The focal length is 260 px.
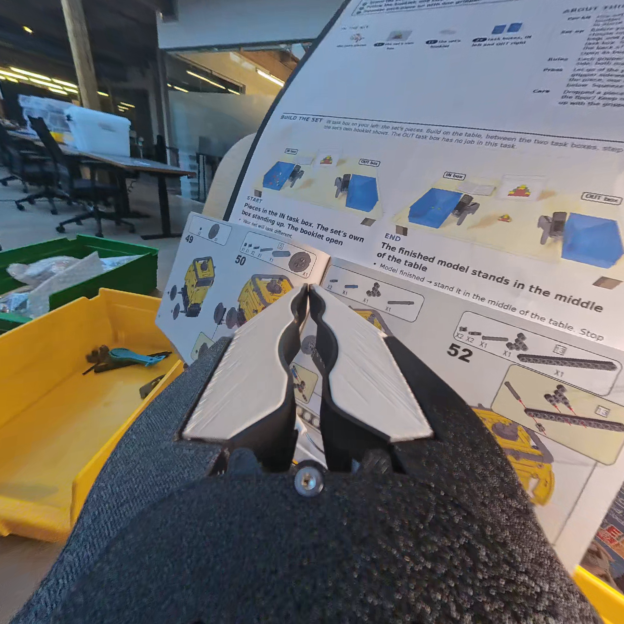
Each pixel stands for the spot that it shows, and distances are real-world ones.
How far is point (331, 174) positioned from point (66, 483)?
0.41 m

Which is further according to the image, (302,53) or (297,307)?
(302,53)

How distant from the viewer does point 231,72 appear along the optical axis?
457.0 cm

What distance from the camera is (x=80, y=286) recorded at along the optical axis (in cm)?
45.0

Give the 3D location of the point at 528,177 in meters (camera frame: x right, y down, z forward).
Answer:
(0.127, -0.079, 0.154)

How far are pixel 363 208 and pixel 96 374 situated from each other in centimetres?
46.9

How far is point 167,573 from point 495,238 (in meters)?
0.19

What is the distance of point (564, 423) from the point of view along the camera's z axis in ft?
0.43

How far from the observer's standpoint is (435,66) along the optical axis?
19.6cm

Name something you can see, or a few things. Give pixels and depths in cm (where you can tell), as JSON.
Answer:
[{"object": "green bin", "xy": [101, 266]}, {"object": "printed sheet", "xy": [439, 101], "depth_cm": 18.6}]

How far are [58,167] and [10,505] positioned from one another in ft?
12.27

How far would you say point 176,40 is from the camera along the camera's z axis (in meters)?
4.18

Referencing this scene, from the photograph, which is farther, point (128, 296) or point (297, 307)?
point (128, 296)

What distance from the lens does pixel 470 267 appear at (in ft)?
0.52

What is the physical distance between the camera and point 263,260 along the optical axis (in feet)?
0.65

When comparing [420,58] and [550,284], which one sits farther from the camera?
[420,58]

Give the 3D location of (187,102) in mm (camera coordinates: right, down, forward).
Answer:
(-2285, -3839, 4799)

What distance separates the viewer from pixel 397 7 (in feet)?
0.77
